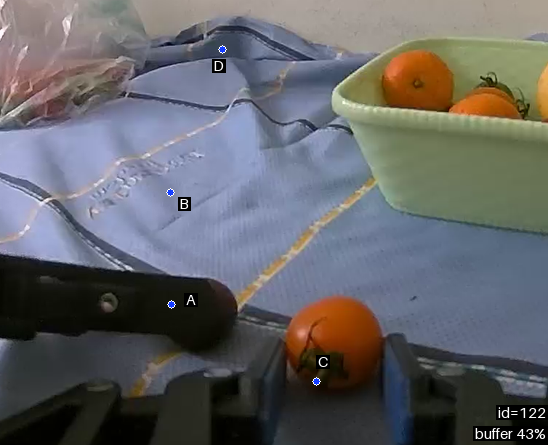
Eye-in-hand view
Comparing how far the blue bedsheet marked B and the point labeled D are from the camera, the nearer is the blue bedsheet marked B.
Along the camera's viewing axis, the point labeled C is 14.4 centimetres out.
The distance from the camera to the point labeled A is 17.5 centimetres.
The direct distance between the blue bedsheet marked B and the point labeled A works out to 13.1 centimetres.
